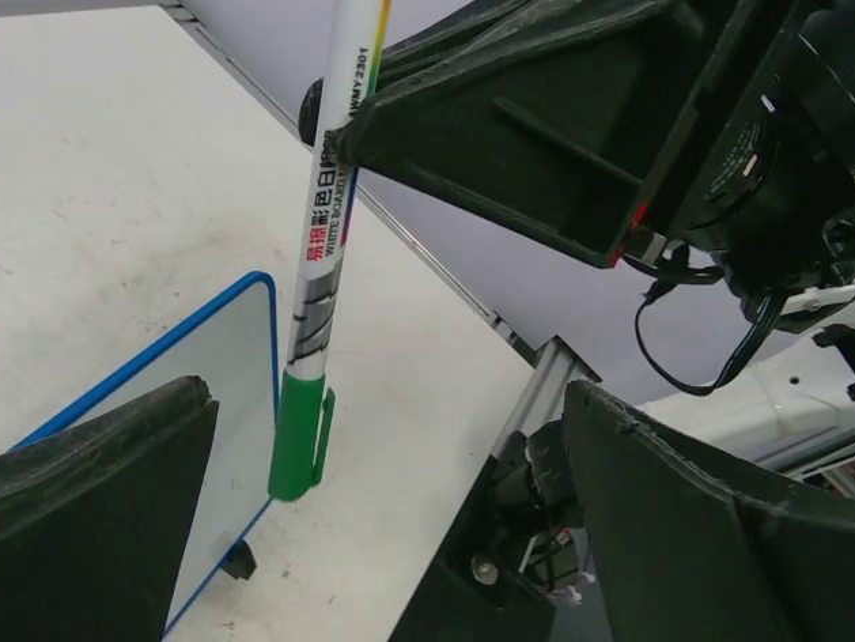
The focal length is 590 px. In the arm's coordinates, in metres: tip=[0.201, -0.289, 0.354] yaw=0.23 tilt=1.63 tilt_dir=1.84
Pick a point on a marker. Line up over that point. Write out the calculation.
Marker: at (317, 403)
Where the gripper would land: below the image
Offset right in the image ≈ -0.013 m
Offset up in the image ≈ -0.003 m
Image right, in the arm's axes = (cos(yaw), sin(yaw)) = (cos(0.23), sin(0.23)) = (0.974, 0.228)
Image up, in the arm's axes = (-sin(yaw), cos(yaw)) = (-0.228, 0.974)
Move = offset right * image right + offset up * image up = -0.013 * (0.974, 0.228) + (-0.003) * (-0.228, 0.974) = (-0.012, -0.006) m
Goal = tip + move = (0.201, -0.289) + (-0.012, -0.006) = (0.189, -0.295) m
Length of the move = sqrt((-0.012)^2 + (-0.006)^2) = 0.013 m
Lined up to begin with (within 0.02 m)? 0.013 < 0.02, so yes
